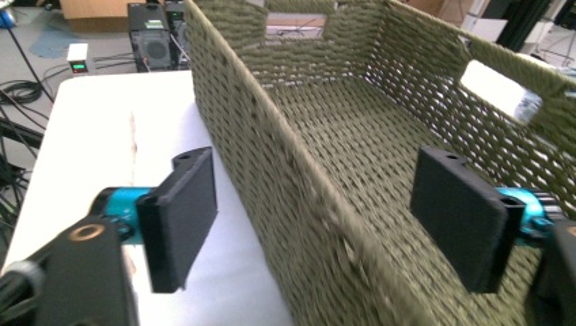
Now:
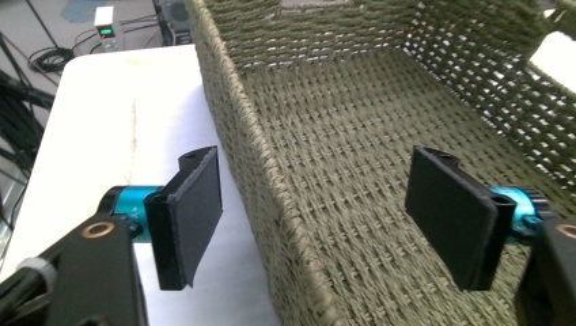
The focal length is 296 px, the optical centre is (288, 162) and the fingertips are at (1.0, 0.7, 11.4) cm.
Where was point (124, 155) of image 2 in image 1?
[125, 159]
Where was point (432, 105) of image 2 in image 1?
[391, 120]
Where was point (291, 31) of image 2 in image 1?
[272, 59]
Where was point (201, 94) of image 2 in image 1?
[196, 110]
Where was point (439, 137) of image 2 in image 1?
[398, 144]
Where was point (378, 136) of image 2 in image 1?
[349, 143]
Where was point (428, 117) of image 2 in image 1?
[388, 129]
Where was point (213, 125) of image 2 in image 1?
[208, 135]
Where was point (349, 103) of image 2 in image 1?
[323, 118]
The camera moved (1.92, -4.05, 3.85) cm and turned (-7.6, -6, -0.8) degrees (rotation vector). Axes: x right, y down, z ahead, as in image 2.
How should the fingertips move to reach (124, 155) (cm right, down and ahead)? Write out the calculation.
Same point in image 1: (125, 159)
Lens distortion: small
With the camera's turn undone = (125, 159) rotated by (7.6, 6, 0.8) degrees = (162, 119)
Shift in x = 162 - 124 = 38 px
Pixels from centre = 162 - 288 = -126 px
Depth = (focal length * move right - pixels from centre * move ahead) / shift = (296 * 1.92 - (-126) * 3.85) / 38 = (568.32 - (-485.1)) / 38 = 1053.42 / 38 = 27.7 cm
Right of the camera = (x - centre x) * depth / focal length = (124 - 288) * 27.7 / 296 = -15.3 cm
Down from the camera = (y - centre y) * depth / focal length = (155 - 162) * 27.7 / 296 = -0.7 cm
Offset = (right, down, depth) - fingertips = (-15.3, -0.7, 27.7) - (1.0, 0.7, 11.4) = (-16.3, -1.4, 16.3) cm
Between the fingers? no
